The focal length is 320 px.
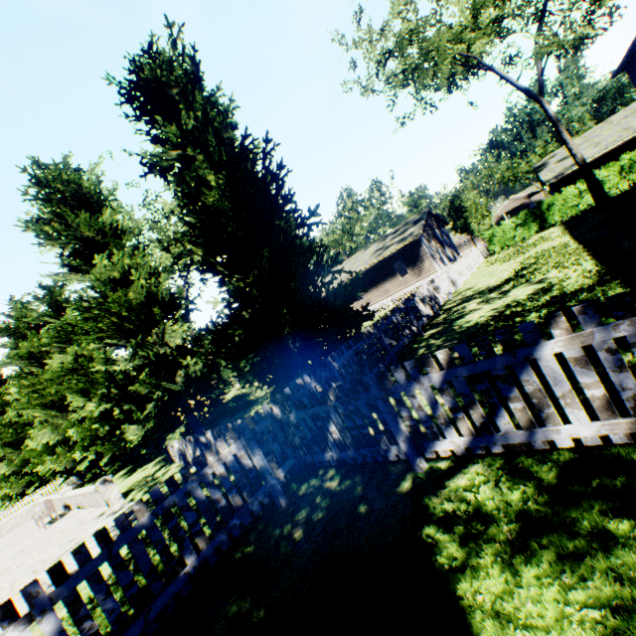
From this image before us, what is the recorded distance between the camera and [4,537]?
18391mm

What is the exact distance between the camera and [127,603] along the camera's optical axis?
15.0ft

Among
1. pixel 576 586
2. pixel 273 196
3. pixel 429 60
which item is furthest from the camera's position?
pixel 429 60

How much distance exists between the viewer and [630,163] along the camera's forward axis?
770 inches

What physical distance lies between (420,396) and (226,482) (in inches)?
152

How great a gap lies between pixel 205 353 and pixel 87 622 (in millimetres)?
10551

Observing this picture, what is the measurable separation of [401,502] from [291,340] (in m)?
5.34

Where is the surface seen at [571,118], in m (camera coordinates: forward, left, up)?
(79.38, -63.38, 49.73)

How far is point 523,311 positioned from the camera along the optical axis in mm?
7922

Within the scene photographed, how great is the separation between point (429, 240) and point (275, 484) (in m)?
27.1

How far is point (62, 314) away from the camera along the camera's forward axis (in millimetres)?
16484

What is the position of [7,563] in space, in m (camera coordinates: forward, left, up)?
(11.20, 10.94, -8.66)

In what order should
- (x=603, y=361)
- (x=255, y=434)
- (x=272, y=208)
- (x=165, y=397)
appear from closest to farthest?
(x=603, y=361) < (x=255, y=434) < (x=272, y=208) < (x=165, y=397)

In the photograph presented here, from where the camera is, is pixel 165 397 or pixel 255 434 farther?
pixel 165 397

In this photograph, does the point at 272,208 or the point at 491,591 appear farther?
the point at 272,208

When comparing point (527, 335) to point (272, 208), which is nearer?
point (527, 335)

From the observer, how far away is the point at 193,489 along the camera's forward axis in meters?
4.23

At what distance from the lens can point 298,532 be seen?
13.6ft

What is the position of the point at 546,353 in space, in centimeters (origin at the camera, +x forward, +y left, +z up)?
(278, -199, -31)

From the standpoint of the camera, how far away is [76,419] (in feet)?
49.5

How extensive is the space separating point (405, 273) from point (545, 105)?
20458 mm

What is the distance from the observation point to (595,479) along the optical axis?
2.65m

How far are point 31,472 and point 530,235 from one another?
41.9 metres
